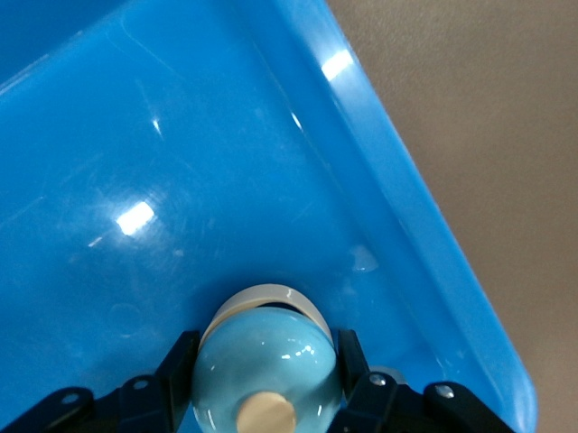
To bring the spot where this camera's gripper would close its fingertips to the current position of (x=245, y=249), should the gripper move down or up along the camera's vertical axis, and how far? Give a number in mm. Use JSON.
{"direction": "up", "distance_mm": 46}

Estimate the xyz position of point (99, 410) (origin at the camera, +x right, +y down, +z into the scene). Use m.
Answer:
(-0.058, 0.059, 0.106)

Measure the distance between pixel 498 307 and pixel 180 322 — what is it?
0.490 feet

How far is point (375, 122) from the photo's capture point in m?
0.118

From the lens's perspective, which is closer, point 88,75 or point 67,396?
point 67,396

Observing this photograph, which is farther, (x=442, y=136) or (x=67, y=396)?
(x=442, y=136)

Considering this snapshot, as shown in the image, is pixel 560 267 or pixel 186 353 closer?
pixel 186 353

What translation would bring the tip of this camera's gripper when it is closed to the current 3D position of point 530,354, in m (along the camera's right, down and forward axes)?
(0.128, 0.007, 0.005)

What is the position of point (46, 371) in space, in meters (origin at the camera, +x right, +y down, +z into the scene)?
(-0.116, 0.073, 0.164)

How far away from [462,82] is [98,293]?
0.608 ft

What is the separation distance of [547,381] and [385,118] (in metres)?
0.158

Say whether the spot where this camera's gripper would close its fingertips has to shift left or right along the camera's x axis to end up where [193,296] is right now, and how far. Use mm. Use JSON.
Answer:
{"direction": "left", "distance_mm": 33}

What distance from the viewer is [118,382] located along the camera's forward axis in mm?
166

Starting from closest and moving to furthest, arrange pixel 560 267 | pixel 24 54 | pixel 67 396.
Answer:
pixel 67 396 < pixel 24 54 < pixel 560 267

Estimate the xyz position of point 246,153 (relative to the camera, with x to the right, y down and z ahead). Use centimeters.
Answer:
(-1.9, -2.7, 14.7)

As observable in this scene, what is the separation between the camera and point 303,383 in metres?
0.119

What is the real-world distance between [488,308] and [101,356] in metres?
0.169

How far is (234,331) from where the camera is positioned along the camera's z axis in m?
0.125

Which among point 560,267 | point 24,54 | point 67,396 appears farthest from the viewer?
point 560,267

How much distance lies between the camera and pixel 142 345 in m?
0.162

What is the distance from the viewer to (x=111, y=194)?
149mm

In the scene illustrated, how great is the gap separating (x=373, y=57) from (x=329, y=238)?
0.079 metres

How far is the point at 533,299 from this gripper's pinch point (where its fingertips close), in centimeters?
12.7

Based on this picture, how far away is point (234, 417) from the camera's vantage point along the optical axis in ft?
0.386

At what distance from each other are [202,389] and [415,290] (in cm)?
9.1

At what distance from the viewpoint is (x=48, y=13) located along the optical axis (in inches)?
4.95

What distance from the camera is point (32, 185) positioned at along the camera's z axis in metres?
0.148
